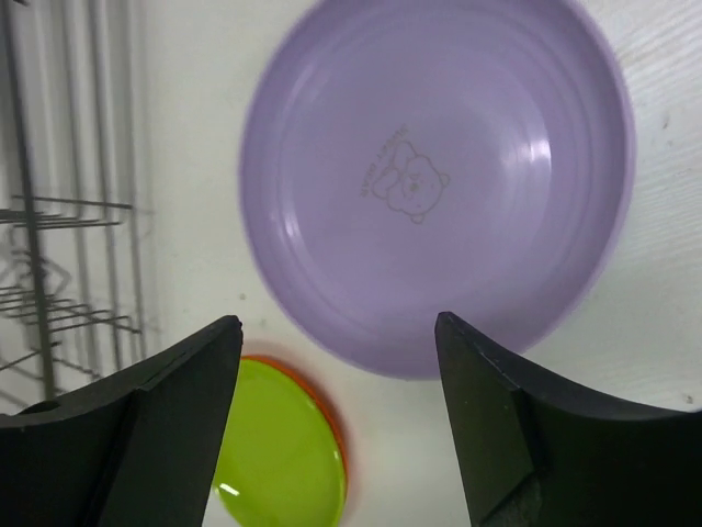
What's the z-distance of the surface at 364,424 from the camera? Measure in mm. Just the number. 309
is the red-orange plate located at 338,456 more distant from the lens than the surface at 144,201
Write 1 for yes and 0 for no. 0
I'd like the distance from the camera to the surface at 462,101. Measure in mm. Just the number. 225
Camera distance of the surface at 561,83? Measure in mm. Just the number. 199
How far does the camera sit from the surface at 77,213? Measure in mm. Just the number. 446
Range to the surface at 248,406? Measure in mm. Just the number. 351
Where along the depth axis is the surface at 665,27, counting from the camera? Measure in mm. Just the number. 195
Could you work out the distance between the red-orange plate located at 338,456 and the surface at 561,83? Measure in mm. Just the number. 261
